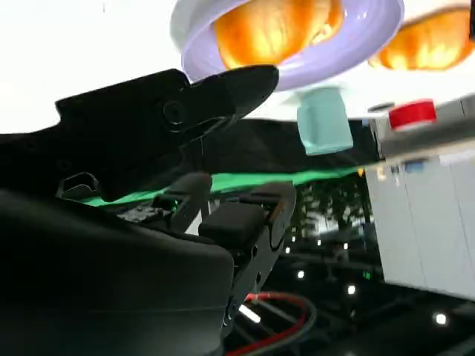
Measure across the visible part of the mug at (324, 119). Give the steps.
Actual size ≈ 8.1 cm
Endpoints: (298, 126), (346, 115)
Size in pixels = √((346 − 298)² + (126 − 115)²) = 49 px
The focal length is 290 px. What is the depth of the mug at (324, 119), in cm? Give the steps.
Depth = focal length × actual size / size in pixels = 290 × 8.1 / 49 = 47.9 cm
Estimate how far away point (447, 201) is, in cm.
192.4
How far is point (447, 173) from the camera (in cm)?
188.3
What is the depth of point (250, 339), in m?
4.446
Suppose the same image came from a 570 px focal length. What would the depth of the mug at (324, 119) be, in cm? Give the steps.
Depth = focal length × actual size / size in pixels = 570 × 8.1 / 49 = 94.2 cm
